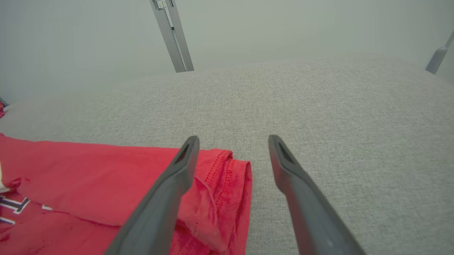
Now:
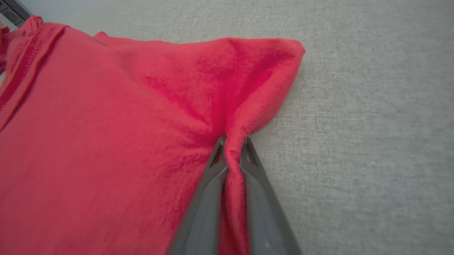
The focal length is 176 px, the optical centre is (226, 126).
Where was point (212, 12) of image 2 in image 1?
[128, 113]
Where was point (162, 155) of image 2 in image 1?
[64, 211]
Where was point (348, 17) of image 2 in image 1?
[197, 118]
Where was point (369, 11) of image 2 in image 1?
[208, 115]
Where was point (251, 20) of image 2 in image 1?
[147, 120]
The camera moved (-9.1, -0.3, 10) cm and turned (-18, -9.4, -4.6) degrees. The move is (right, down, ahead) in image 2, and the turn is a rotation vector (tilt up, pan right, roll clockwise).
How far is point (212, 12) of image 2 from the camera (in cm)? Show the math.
Same point in image 1: (128, 113)
Lens distortion: small
Without the rotation = (128, 113) rotated by (18, 9.4, 4.6) degrees = (161, 50)
Parallax in x = 161 - 212 = -51 px
Pixels from centre = 161 - 226 = -65 px
Depth = (focal length · move right - pixels from centre · move ahead) / parallax = (176 · (-9.1) - (-65) · 10) / (-51) = (-1601.6 - (-650)) / (-51) = -951.6 / (-51) = 18.7 cm
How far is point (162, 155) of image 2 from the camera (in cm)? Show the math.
Same point in image 1: (64, 211)
Lens distortion: too large to triangulate
Depth ≈ 9.3 cm
